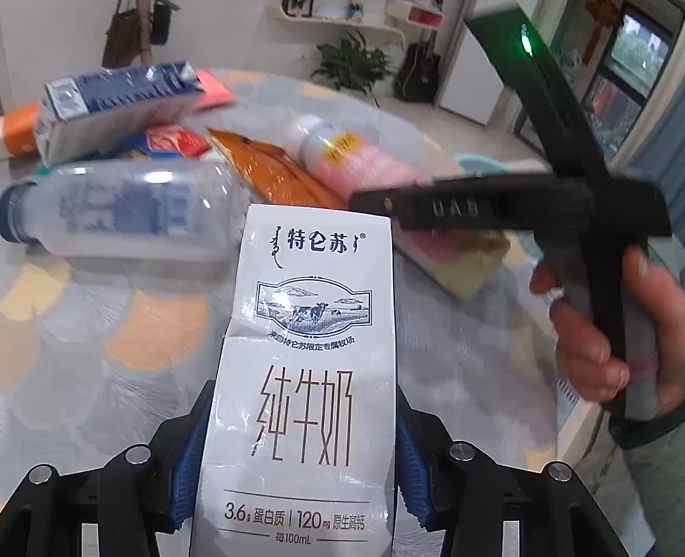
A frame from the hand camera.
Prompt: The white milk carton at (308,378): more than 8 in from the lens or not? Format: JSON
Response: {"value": false}

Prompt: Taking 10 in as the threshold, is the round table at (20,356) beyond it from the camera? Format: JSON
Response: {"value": false}

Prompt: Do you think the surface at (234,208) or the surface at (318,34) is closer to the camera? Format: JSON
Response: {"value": "surface at (234,208)"}

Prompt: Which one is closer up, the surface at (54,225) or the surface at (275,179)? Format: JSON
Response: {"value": "surface at (54,225)"}

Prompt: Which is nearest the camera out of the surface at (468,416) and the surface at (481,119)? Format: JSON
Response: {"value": "surface at (468,416)"}

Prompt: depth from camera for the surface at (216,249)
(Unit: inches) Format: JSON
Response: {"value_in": 6.6}

